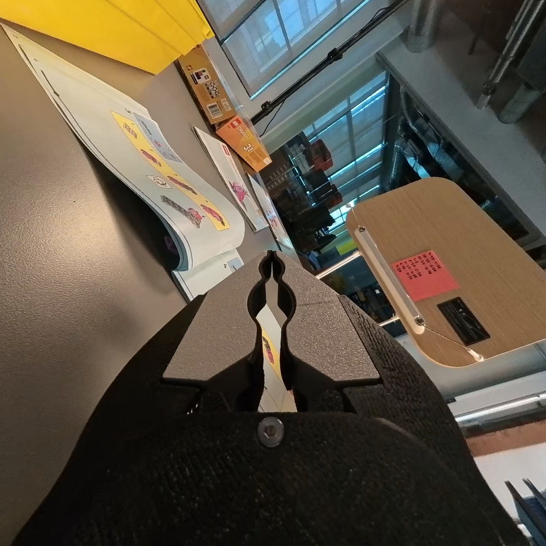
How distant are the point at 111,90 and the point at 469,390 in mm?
4550

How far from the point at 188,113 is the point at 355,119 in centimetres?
500.3

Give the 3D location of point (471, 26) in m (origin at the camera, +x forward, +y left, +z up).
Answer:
(2.526, -2.184, 2.723)

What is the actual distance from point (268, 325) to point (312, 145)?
4358 mm

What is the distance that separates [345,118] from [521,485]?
5.735 metres

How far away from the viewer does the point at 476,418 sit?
3212mm

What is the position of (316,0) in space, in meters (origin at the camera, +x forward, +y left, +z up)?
(2.566, -0.492, 3.056)

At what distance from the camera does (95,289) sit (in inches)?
4.59

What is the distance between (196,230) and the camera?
18.0 centimetres

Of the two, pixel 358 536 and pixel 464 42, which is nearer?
pixel 358 536

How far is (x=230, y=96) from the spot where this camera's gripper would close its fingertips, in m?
0.523

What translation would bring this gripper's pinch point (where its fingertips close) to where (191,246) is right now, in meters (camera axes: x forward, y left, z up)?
(0.015, 0.060, 0.006)

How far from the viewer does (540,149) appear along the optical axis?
7.165ft

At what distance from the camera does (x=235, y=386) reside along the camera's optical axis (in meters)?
0.070

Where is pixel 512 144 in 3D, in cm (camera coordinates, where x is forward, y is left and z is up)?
(226.9, -237.6, 126.9)

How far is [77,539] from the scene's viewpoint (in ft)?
0.122

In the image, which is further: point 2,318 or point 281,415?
point 2,318

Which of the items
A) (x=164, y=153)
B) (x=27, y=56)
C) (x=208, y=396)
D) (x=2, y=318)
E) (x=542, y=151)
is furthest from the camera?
(x=542, y=151)

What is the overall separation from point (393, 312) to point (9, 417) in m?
5.212

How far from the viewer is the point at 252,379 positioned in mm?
78

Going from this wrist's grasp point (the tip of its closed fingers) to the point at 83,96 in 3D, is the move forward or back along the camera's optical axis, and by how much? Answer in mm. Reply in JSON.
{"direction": "forward", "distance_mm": 25}

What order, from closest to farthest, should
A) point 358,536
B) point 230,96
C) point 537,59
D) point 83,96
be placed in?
point 358,536 → point 83,96 → point 230,96 → point 537,59

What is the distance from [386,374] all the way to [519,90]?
3.331 meters

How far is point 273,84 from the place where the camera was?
10.185 ft

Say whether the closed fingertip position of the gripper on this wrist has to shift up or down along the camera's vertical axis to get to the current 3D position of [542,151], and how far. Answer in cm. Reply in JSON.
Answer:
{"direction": "up", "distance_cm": 113.4}

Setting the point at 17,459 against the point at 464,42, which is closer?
the point at 17,459

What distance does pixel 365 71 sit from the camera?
3.138 metres
